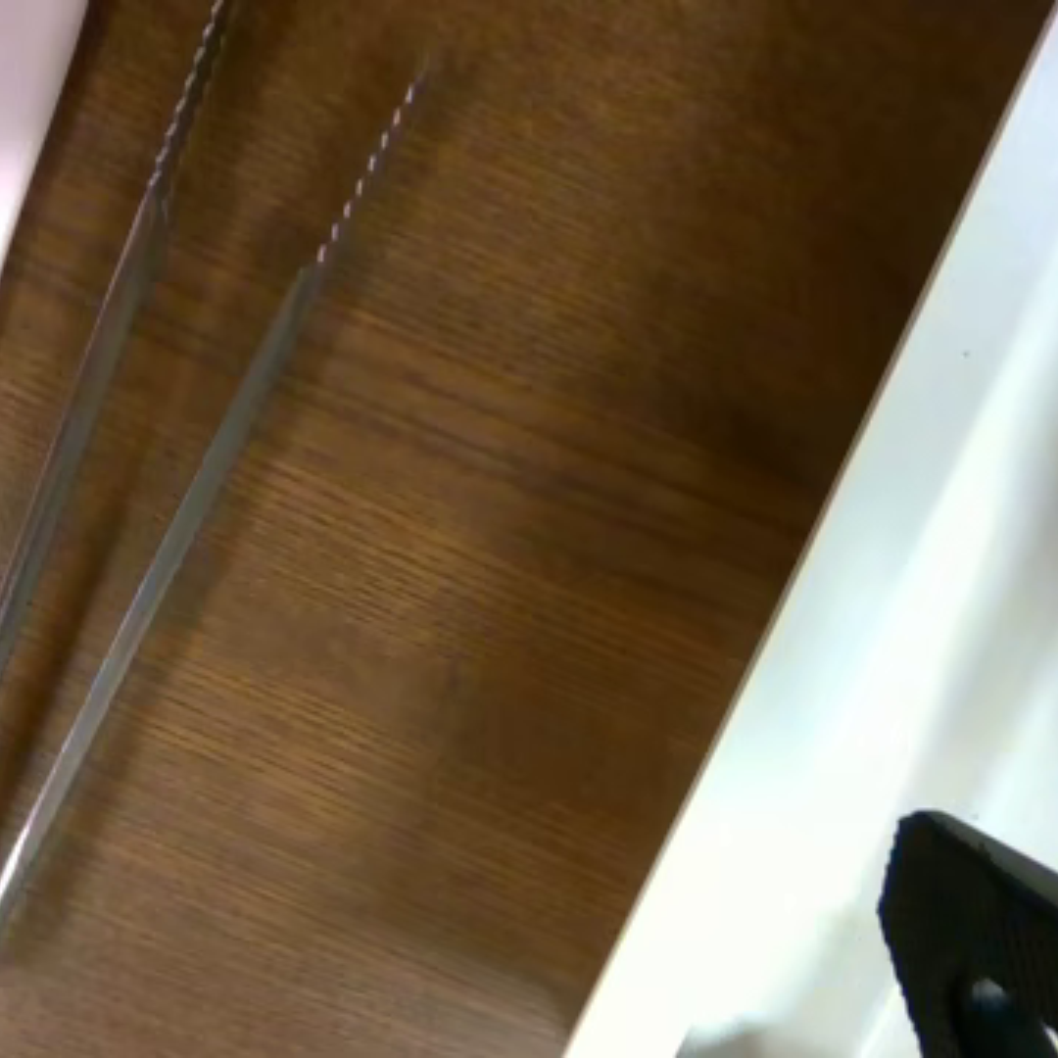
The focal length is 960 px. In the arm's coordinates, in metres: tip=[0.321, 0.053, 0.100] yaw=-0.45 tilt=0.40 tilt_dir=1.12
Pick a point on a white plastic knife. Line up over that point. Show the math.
White plastic knife: pixel (16, 74)
Spot straight below the gripper: (434, 661)
Offset right in the picture: about -0.085 m
Offset up in the picture: about 0.119 m
Picture right, in the arm's axes = (cos(yaw), sin(yaw)) = (cos(-0.45), sin(-0.45)) = (0.900, -0.435)
Picture up, in the arm's axes = (-sin(yaw), cos(yaw)) = (0.435, 0.900)
Move = offset right * picture right + offset up * picture up = -0.085 * (0.900, -0.435) + 0.119 * (0.435, 0.900) = (-0.025, 0.144) m
New position = tip + move = (0.321, 0.053) + (-0.025, 0.144) = (0.296, 0.197) m
Distance to move = sqrt((-0.025)^2 + 0.144^2) = 0.146 m
Already lined up (within 0.02 m)? 0.146 >= 0.02, so no
